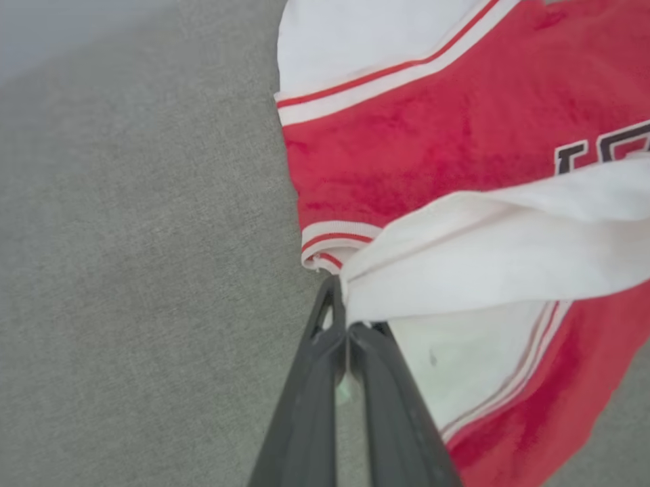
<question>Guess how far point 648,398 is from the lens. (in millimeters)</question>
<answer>Estimated at 171 millimeters.</answer>
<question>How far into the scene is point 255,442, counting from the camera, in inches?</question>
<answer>That's 7.2 inches.</answer>
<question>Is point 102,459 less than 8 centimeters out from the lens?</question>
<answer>no</answer>
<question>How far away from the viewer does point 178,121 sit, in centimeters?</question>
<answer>The depth is 21.6 centimeters.</answer>
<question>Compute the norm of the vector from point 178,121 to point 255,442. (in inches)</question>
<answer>That's roughly 7.7 inches.</answer>
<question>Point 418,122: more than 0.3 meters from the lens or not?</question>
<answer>no</answer>
